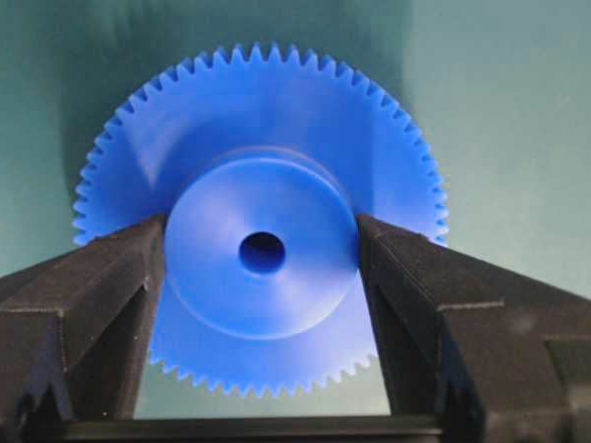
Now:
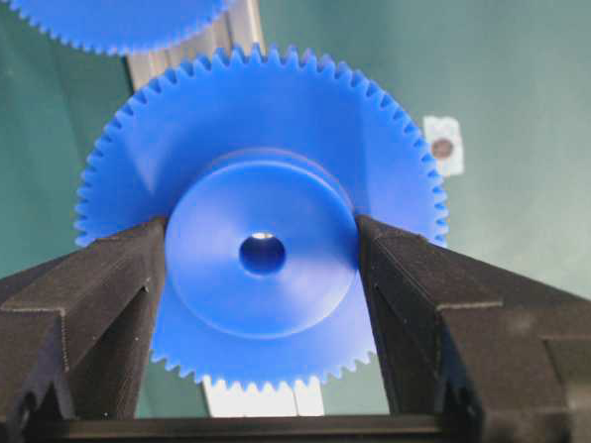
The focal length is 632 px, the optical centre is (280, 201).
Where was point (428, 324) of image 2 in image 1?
on the gripper
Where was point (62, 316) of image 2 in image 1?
on the gripper
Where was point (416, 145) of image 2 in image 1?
moved
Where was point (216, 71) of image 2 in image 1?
moved
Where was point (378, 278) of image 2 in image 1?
on the gripper
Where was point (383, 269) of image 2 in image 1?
on the gripper
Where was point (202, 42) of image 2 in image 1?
out of view
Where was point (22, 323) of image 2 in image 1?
on the gripper
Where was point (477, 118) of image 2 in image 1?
hidden
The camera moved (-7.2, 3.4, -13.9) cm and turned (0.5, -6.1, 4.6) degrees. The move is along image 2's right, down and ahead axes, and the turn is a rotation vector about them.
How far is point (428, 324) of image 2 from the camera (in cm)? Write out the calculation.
In image 1: it moves with the camera, so can't triangulate
Depth ~ 10.3 cm
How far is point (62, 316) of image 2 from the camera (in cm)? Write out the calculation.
In image 1: it moves with the camera, so can't triangulate
Depth ~ 10.0 cm
